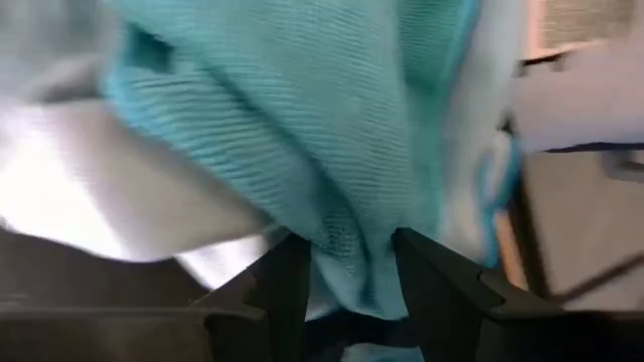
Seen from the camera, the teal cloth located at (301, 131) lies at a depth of 88 mm.
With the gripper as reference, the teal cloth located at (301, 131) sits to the left.
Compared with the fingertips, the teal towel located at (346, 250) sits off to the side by 3 mm to the left.
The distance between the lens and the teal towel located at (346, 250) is 105 mm.
